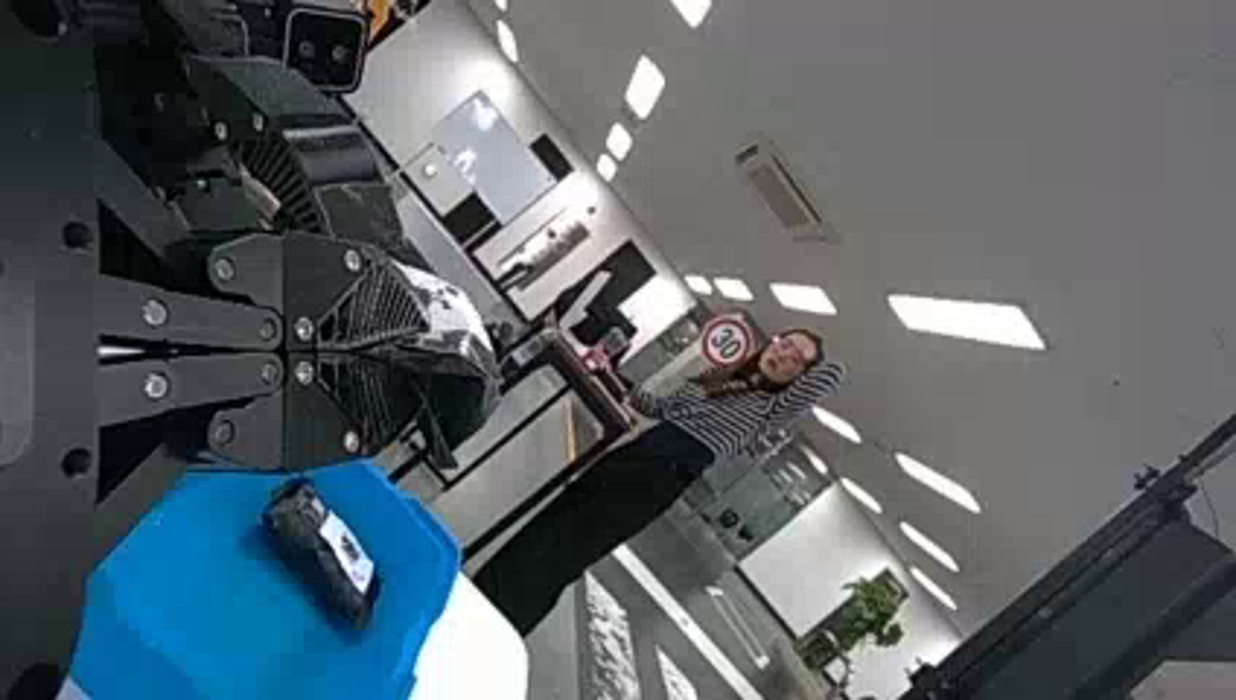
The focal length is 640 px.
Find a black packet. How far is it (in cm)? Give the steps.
Position in the image: (319, 546)
Edges: (272, 493), (371, 608)
Size in pixels = √((371 - 272)² + (608 - 493)²) = 152 px
Physical size ≈ 12.5 cm
Depth = focal length × physical size / size in pixels = 640 × 12.5 / 152 = 52.6 cm
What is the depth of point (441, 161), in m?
5.619
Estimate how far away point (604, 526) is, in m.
1.995
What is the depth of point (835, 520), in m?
5.786
